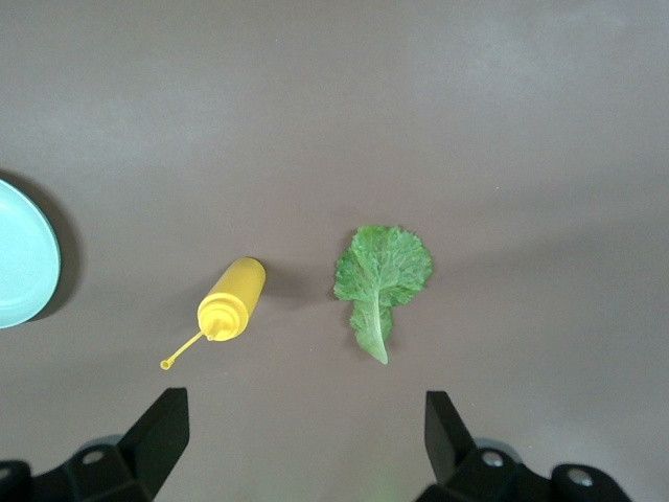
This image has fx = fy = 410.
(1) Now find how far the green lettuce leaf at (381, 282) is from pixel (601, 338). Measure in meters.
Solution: 0.323 m
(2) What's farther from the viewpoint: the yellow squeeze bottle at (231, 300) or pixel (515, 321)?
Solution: pixel (515, 321)
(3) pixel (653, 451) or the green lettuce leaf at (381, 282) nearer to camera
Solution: the green lettuce leaf at (381, 282)
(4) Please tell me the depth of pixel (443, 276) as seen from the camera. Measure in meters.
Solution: 0.523 m
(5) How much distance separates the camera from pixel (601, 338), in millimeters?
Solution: 549 mm
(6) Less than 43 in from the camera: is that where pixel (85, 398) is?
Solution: yep
